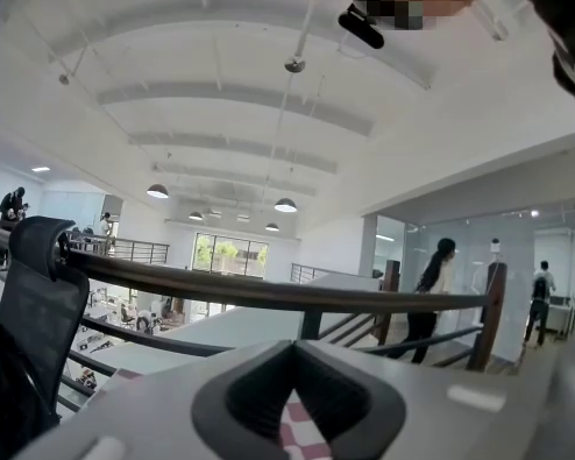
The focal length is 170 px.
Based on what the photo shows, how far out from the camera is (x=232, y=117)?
3.02 m

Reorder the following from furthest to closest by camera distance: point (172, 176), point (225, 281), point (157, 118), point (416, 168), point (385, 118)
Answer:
point (172, 176) → point (157, 118) → point (385, 118) → point (416, 168) → point (225, 281)

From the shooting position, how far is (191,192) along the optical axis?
4.95 meters

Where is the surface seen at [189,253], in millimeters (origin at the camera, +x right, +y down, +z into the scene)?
(-2966, 646, 4867)

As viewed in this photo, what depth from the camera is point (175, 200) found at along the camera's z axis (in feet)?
16.61

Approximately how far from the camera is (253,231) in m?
5.31

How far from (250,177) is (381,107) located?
3.42 m

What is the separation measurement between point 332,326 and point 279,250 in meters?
3.43

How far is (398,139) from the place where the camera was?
2232mm

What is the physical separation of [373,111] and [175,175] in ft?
16.17

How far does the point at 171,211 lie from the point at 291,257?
4.03 m

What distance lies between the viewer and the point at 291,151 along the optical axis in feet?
12.77

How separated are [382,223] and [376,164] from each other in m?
1.49

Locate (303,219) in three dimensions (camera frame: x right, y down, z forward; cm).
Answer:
(48.4, -32.8, 543.0)

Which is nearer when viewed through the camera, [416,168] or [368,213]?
[416,168]

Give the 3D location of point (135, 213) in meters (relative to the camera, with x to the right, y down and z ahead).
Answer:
(-4.188, -0.572, 4.026)

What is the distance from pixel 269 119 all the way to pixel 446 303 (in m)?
3.56

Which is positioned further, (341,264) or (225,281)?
(341,264)

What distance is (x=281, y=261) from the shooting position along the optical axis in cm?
513.5

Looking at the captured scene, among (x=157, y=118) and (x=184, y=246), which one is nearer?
(x=157, y=118)

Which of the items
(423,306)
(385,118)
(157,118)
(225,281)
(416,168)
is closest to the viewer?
(225,281)

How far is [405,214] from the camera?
333.0 centimetres

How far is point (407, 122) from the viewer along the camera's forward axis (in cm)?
203.7
